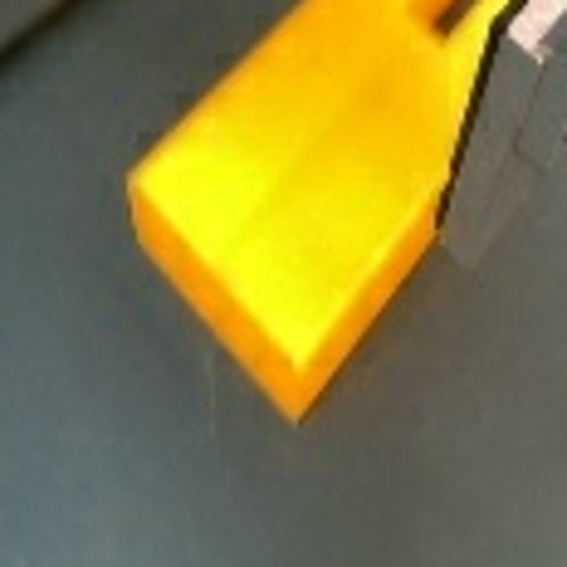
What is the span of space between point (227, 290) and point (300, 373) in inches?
0.79

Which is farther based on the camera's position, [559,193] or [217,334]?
[559,193]

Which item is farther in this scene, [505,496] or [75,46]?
[75,46]

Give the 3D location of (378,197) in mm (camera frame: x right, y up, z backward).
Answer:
(21, 14, -169)

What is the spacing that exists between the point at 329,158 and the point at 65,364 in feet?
0.226

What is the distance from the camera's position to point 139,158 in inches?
7.71

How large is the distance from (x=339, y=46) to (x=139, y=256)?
0.205ft

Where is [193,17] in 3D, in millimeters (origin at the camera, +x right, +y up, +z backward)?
(-26, 58, -217)

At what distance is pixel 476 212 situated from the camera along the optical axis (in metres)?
0.131

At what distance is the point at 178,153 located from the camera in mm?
172

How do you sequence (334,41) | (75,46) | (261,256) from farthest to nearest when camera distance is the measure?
1. (75,46)
2. (334,41)
3. (261,256)

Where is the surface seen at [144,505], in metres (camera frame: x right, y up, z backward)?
(-0.029, -0.034, -0.161)

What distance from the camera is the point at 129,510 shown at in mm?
160

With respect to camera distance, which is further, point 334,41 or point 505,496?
point 334,41

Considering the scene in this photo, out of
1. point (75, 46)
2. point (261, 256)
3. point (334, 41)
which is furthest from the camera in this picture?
point (75, 46)

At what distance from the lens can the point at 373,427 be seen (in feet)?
0.557

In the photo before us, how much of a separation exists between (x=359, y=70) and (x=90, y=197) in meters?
0.071

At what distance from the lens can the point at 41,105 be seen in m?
0.202

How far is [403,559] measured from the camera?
0.522 ft

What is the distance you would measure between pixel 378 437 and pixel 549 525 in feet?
0.119

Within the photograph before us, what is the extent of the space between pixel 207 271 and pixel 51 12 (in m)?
0.089

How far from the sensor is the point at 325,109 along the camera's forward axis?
179mm

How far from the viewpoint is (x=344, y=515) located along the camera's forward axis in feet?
0.532
